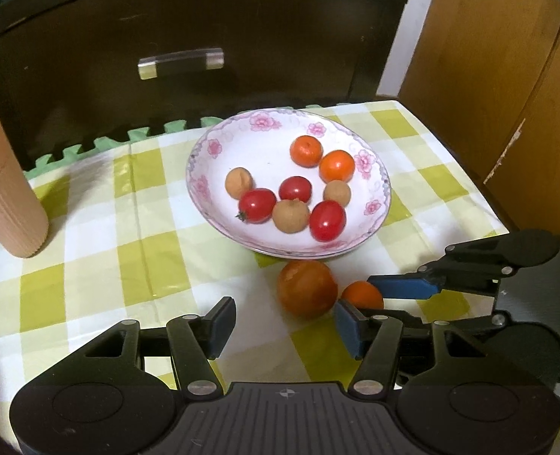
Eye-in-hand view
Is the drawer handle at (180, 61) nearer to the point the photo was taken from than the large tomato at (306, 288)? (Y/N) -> N
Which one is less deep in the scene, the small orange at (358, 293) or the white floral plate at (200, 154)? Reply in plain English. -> For the small orange at (358, 293) versus the white floral plate at (200, 154), closer to the camera is the small orange.
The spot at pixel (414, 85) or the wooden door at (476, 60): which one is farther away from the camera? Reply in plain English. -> Between the spot at pixel (414, 85) and the wooden door at (476, 60), the object deeper in the scene is the spot at pixel (414, 85).
